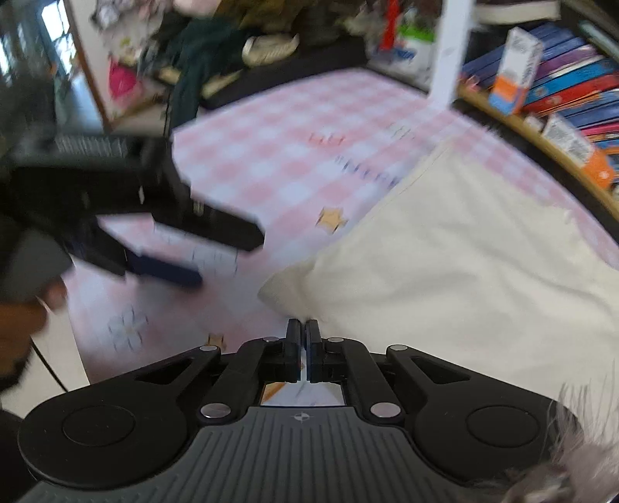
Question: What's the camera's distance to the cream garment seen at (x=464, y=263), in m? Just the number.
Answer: 0.210

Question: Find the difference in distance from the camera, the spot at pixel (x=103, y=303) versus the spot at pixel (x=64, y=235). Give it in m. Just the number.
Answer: 0.075

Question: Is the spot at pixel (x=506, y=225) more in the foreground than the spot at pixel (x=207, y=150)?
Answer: Yes

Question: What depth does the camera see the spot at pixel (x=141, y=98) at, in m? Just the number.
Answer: 1.895

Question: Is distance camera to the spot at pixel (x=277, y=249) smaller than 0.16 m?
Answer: No

